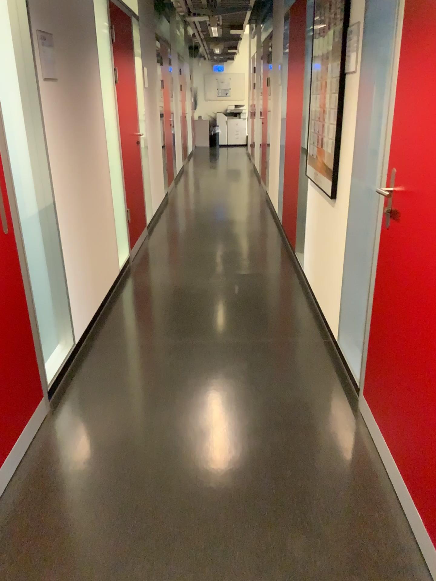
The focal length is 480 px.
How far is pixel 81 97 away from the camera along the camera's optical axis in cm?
297

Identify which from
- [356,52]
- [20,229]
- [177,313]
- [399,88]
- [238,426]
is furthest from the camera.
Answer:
[177,313]

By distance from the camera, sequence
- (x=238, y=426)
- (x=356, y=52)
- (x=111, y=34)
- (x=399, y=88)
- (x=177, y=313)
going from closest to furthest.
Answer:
1. (x=399, y=88)
2. (x=238, y=426)
3. (x=356, y=52)
4. (x=177, y=313)
5. (x=111, y=34)

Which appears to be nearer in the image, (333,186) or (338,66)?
(338,66)

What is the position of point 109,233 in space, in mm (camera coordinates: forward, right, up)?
(3574, -797, 372)

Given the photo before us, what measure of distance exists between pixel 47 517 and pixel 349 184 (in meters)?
1.99

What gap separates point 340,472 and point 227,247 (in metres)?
3.17

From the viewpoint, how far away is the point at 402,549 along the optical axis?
1.60 m

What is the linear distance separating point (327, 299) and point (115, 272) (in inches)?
68.3

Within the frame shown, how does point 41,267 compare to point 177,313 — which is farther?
point 177,313

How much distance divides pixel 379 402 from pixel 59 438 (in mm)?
1374

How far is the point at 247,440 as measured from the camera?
2.12 metres

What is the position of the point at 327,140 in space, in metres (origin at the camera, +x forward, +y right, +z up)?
(2.74, 0.62, 0.81)

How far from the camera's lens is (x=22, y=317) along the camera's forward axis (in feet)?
6.71

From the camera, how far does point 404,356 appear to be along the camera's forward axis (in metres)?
1.73

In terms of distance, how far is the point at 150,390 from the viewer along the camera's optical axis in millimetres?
2508

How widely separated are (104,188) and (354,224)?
1.88 m

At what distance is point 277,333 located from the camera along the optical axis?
309cm

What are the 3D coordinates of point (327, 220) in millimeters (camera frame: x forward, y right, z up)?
(2961, 672, 391)

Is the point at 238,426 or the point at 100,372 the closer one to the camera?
the point at 238,426

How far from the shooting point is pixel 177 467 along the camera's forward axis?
6.48 ft

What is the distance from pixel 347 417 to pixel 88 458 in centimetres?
117

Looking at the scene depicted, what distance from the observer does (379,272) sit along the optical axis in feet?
6.08
